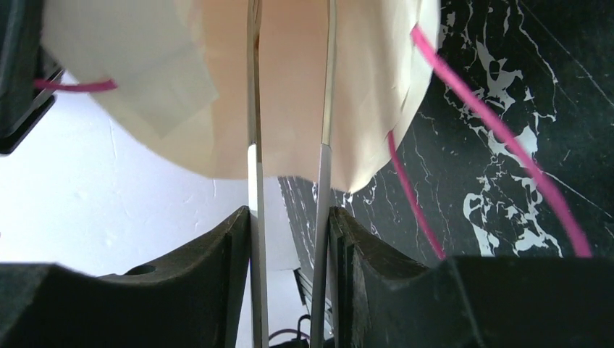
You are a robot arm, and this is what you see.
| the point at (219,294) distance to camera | 9.6 cm |
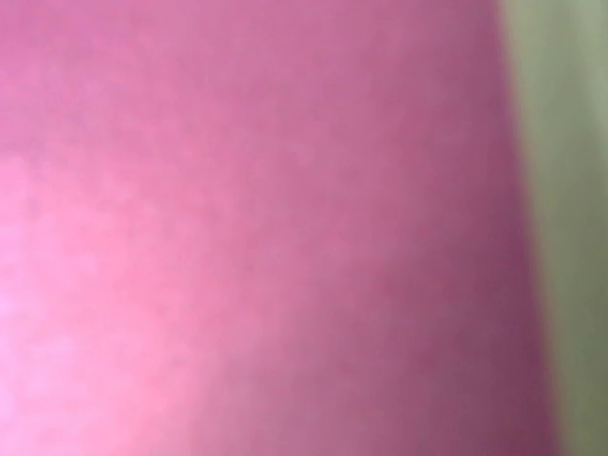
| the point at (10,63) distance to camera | 2.0 cm |
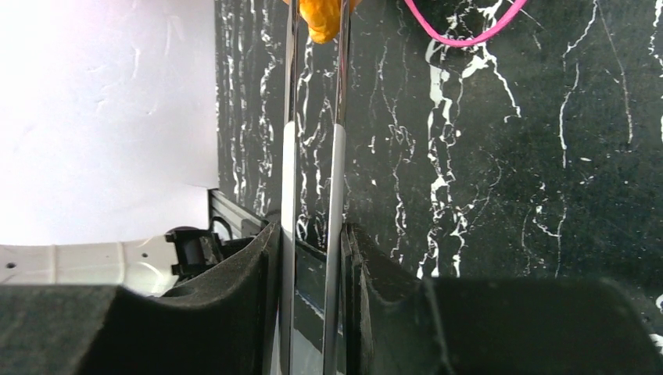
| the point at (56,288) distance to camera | 3.4 cm |
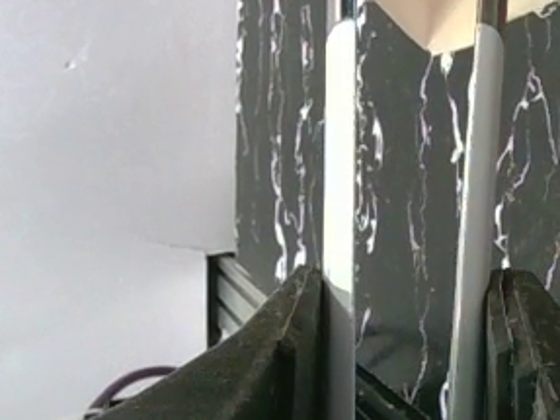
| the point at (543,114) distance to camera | 32.5 cm |
